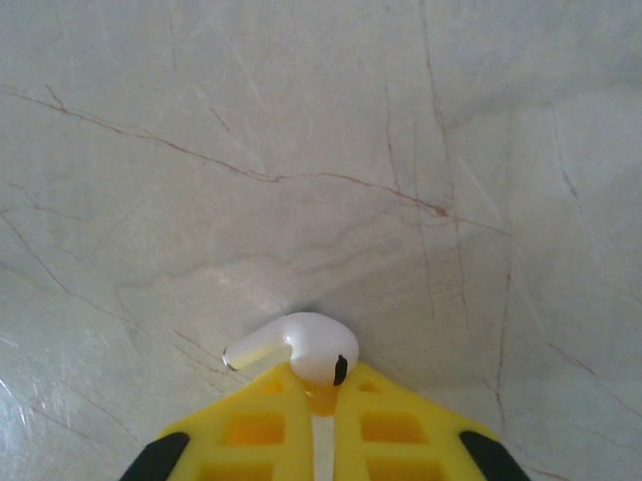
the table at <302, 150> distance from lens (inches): 3.4
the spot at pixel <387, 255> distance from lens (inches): 3.4
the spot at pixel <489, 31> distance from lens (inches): 2.8
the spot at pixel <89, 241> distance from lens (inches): 4.2
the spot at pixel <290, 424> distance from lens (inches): 2.6
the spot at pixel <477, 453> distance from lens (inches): 2.2
